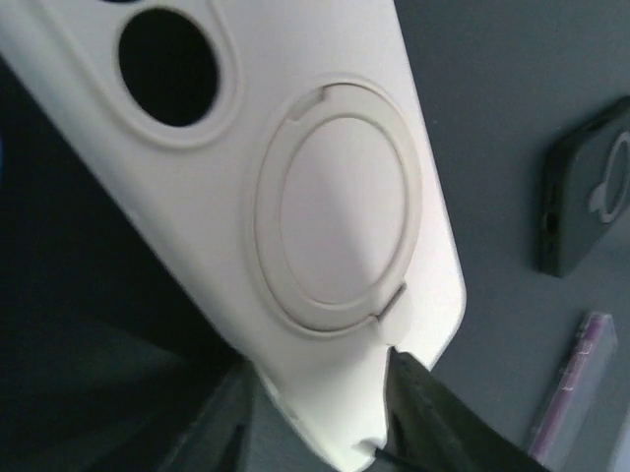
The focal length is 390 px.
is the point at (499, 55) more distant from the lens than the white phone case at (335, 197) yes
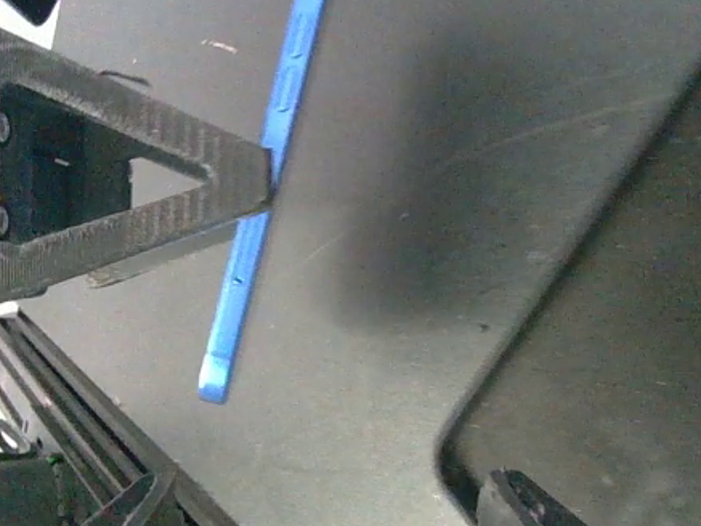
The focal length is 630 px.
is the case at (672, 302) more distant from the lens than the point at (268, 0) no
